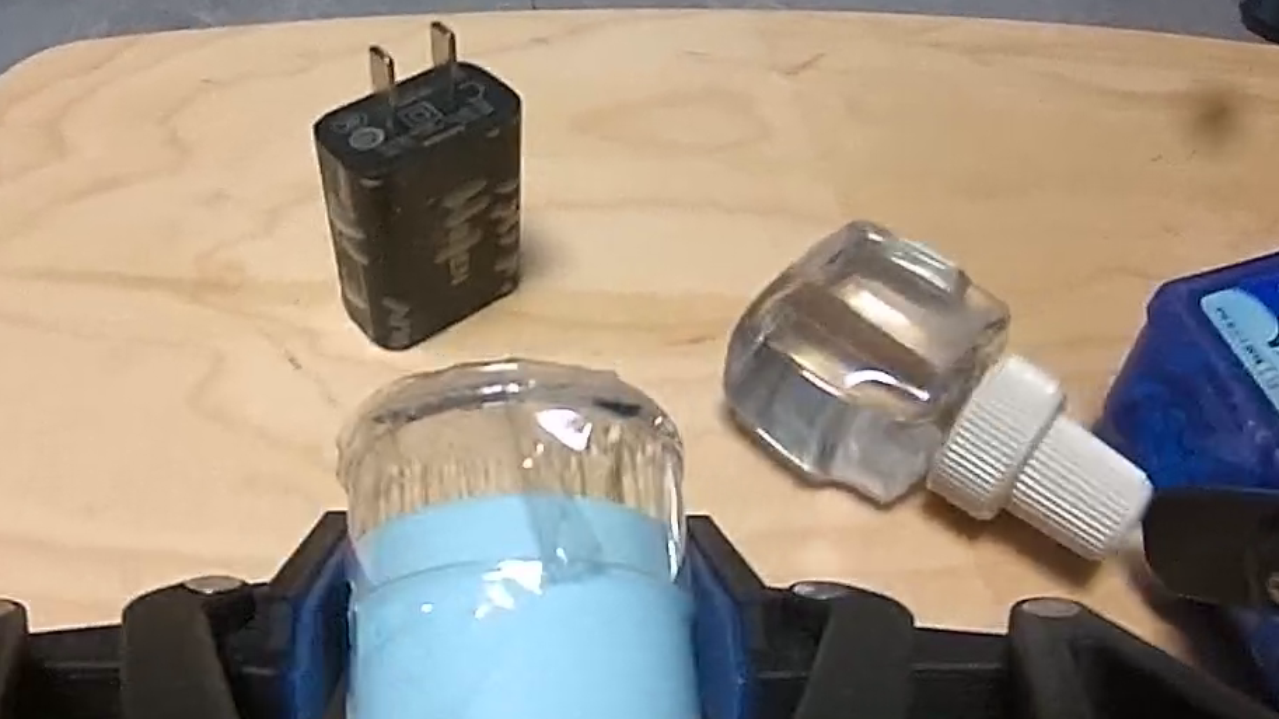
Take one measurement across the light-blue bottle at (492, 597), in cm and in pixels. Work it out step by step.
Actual size ~ 4.0 cm
Edge pixels: (350, 600), (687, 594)
Size in the image = sqrt((687 - 350)**2 + (600 - 594)**2) = 337 px
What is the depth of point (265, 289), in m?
0.222
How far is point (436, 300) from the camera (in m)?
0.208
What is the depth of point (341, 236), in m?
0.200
